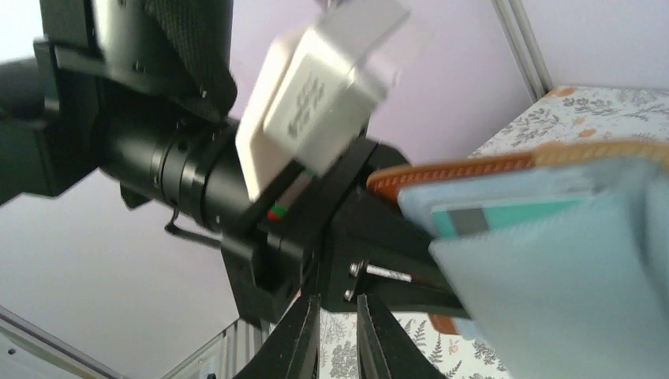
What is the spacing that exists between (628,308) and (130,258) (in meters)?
0.675

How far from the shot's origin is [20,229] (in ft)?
1.756

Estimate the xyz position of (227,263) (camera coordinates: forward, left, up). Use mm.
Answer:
(119, 38, -25)

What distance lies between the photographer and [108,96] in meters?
0.163

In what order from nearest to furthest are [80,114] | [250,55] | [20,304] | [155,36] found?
[155,36]
[80,114]
[250,55]
[20,304]

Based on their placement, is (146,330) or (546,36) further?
(146,330)

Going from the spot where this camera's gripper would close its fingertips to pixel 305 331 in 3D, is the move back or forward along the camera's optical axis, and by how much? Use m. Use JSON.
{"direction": "back", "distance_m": 0.024}

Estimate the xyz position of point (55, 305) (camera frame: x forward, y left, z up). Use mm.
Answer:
(591, 495, -200)

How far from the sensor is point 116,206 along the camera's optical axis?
55.9cm

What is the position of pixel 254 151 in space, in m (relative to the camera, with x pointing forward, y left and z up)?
(0.113, 0.027, 0.014)

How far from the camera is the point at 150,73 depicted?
0.458ft

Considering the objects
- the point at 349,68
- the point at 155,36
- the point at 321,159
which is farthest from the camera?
the point at 155,36

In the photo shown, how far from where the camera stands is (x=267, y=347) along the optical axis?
6.4 cm

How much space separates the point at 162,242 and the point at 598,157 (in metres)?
0.644

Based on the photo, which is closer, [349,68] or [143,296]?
[349,68]

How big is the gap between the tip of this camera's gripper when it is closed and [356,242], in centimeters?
3.1

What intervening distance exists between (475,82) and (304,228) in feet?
2.059

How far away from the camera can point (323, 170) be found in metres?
0.106

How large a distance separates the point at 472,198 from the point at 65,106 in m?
0.176

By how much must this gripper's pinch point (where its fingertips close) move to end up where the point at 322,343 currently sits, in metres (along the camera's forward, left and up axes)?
(0.417, 0.023, -0.194)

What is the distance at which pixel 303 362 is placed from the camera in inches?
2.53

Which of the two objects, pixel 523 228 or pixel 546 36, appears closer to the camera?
pixel 523 228

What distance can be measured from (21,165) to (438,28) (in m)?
0.603

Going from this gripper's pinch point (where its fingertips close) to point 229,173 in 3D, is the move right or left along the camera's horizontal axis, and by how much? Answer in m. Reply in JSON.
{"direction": "left", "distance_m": 0.048}

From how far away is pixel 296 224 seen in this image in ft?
0.377

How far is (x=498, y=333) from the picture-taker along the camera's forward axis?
12.9 cm

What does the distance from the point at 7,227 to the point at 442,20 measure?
2.585 ft
